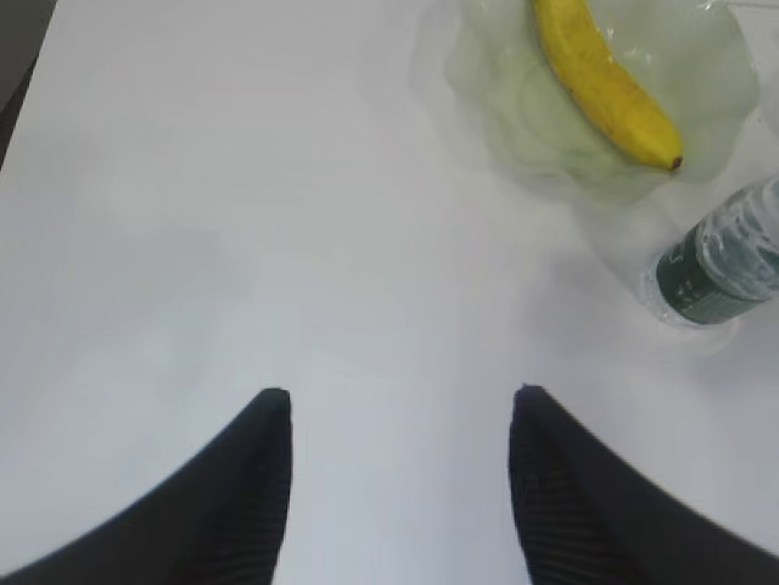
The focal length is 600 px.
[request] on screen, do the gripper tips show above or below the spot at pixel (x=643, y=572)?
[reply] Above.
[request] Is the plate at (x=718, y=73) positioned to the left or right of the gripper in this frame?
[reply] Right.
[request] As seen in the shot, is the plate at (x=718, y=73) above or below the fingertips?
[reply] Above.
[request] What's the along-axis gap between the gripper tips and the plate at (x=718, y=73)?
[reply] 0.358 metres.
